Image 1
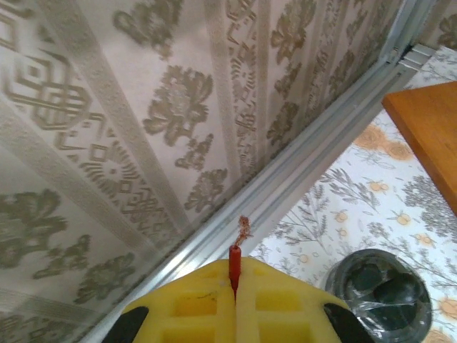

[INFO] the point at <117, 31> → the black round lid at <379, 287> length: 0.217m
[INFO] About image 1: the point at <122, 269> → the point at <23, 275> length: 0.107m
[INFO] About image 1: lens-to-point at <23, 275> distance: 0.198m
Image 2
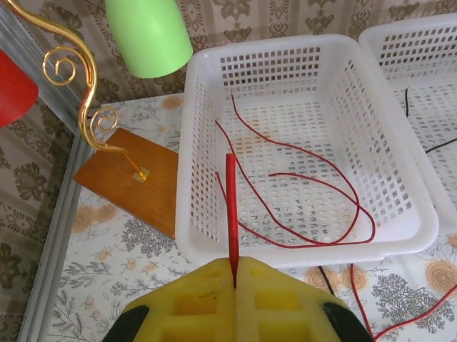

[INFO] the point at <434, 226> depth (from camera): 0.266m
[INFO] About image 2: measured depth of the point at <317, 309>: 0.061m
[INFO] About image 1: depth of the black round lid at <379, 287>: 0.178m
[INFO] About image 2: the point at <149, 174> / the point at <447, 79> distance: 0.543m
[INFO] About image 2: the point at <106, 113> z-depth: 0.547m
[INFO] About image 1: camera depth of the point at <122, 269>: 0.295m
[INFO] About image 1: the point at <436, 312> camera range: 0.265m
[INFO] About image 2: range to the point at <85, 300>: 0.367m
